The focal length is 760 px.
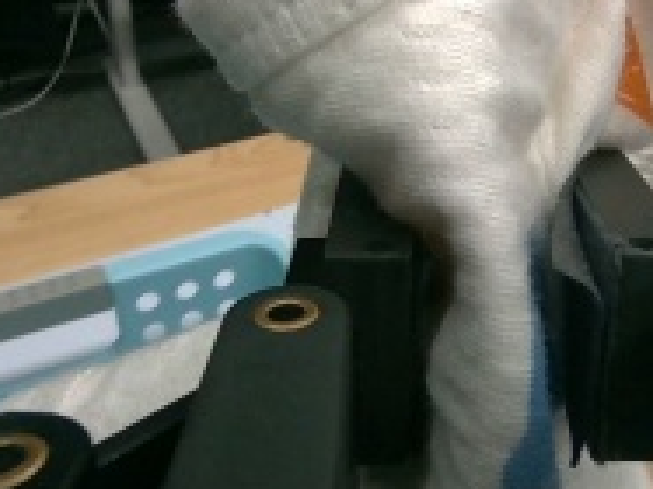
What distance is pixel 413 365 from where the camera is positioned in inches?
3.35

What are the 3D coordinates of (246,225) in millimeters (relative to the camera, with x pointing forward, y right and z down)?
(441, -44, -11)

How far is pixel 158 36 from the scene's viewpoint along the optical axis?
2.045 metres

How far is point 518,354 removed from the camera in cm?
8.2

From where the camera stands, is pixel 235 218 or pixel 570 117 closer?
pixel 570 117

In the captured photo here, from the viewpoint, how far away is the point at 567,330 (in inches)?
3.46

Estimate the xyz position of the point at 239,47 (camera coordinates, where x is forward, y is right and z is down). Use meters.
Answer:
(0.087, -0.010, -0.022)

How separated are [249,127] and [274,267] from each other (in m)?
1.476

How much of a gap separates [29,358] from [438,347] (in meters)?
0.313

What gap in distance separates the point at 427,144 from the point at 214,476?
0.041 metres

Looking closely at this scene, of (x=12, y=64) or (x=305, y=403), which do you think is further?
(x=12, y=64)

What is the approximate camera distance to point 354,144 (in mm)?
86

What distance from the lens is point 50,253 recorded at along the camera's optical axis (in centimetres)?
44.8

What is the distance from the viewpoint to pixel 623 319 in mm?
77

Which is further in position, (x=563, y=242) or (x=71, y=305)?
(x=71, y=305)

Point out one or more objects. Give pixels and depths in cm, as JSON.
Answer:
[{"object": "cloth", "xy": [469, 207], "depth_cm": 8.1}]

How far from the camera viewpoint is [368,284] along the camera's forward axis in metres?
0.082
